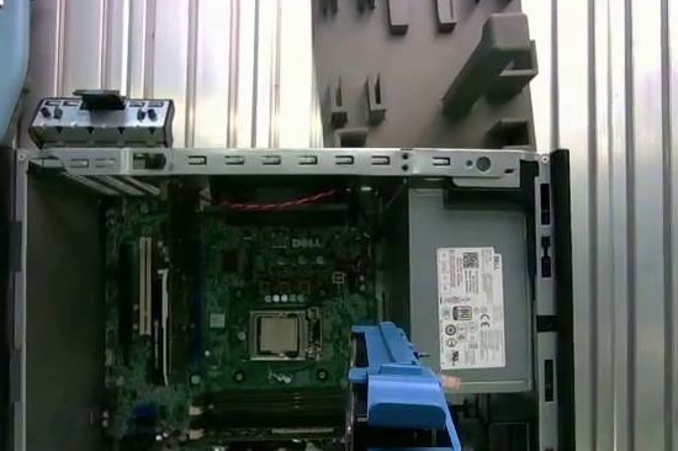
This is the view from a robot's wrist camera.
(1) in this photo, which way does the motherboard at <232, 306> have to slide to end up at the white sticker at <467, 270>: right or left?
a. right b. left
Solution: a
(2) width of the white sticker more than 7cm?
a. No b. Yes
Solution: a
